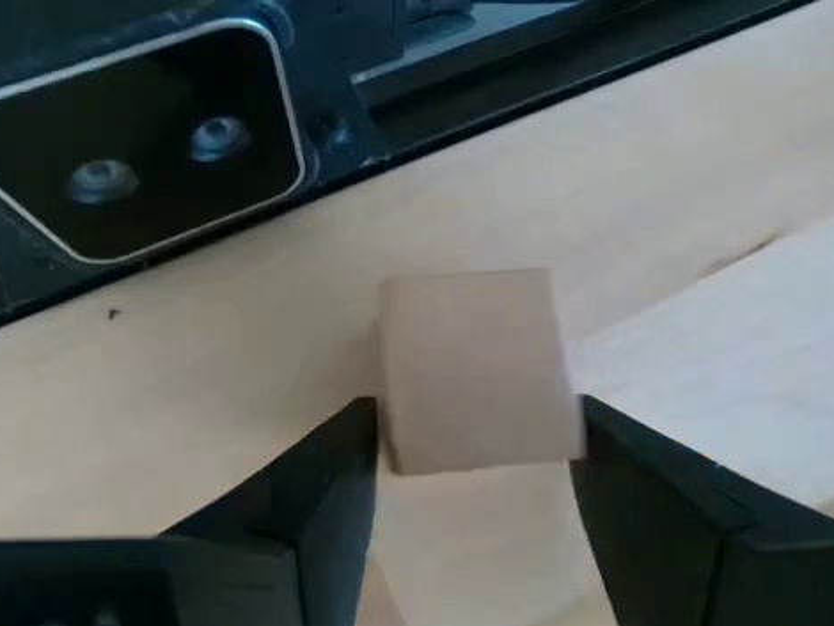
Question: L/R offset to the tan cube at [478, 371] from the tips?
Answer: Left: 0.002 m

